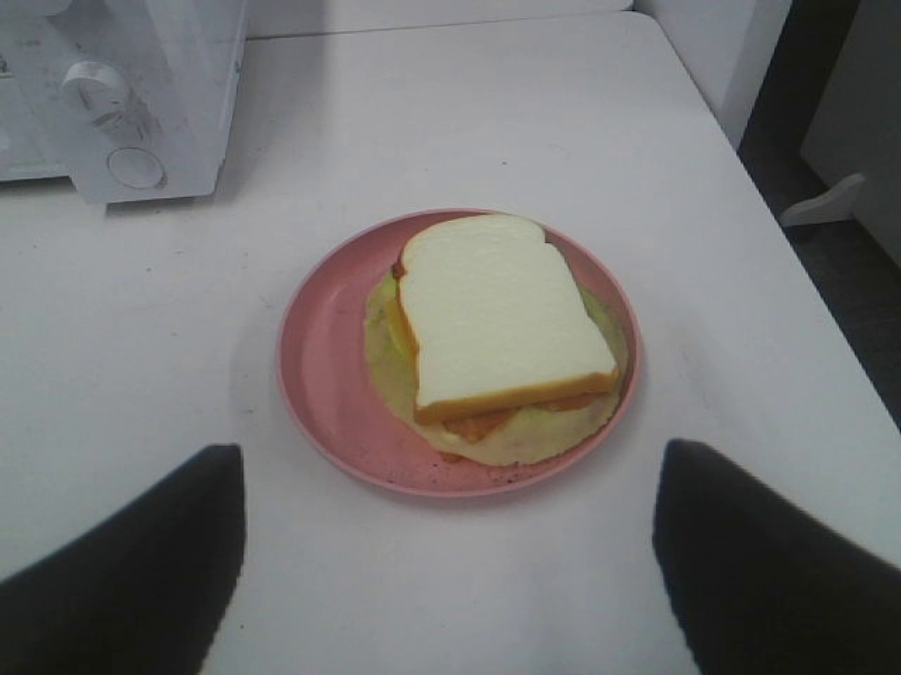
gap fingertips the round pink plate @ 327,369	31.4 centimetres
gripper lateral delta to the sandwich @ 493,317	2.9 centimetres right
the sandwich @ 493,317 z-depth	38.9 centimetres
